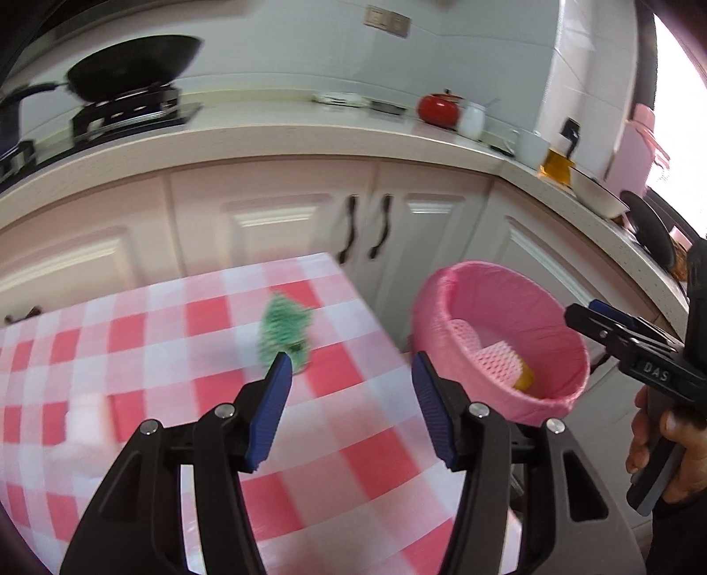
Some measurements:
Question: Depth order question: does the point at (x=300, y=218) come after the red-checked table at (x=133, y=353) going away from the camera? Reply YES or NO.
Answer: YES

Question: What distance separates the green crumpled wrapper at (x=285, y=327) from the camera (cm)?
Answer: approx. 22.8 cm

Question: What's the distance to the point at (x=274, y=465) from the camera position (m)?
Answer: approx. 0.188 m

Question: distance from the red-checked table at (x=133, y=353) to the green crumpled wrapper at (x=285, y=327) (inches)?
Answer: approx. 7.6 in

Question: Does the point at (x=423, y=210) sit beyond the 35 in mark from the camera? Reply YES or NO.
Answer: NO

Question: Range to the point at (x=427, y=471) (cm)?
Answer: approx. 20.3 cm

